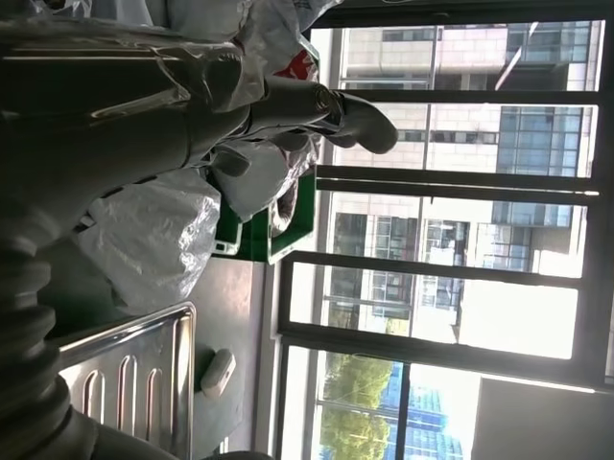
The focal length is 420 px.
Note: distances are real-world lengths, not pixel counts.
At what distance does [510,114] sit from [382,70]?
2.390ft

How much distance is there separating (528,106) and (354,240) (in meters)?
1.132

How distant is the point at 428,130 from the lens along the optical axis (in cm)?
222.7

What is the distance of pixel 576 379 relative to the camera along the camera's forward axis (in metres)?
1.993

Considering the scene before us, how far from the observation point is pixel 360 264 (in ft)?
7.641

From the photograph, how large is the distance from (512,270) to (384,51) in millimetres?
1380

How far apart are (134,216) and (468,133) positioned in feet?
7.116

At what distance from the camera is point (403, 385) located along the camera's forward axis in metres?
2.297

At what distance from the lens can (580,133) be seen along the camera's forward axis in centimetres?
199.2

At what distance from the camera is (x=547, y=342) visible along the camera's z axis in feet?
6.725

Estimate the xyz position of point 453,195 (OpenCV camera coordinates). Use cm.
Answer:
(77.2, -17.9, 216.6)

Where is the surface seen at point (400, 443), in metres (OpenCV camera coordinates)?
(0.526, 1.197, 2.294)

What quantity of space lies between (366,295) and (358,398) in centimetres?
60.4

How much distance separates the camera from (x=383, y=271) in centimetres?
229.4

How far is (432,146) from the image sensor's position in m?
2.224

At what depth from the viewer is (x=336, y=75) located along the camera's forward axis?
2.399 metres

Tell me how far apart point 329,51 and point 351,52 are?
131 millimetres

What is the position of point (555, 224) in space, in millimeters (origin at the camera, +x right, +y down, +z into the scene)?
(1249, -27, 2032)
